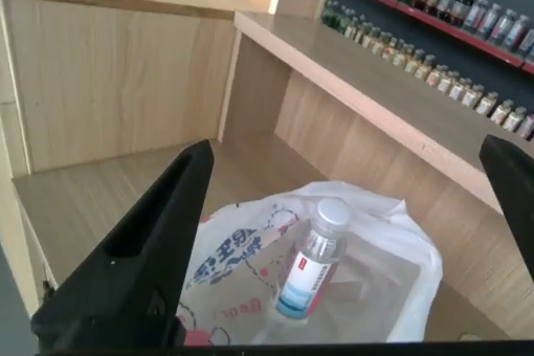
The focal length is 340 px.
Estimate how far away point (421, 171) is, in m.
0.52
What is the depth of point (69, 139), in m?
0.48
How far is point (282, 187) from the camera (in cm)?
60.0
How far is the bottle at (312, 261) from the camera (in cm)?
34.0
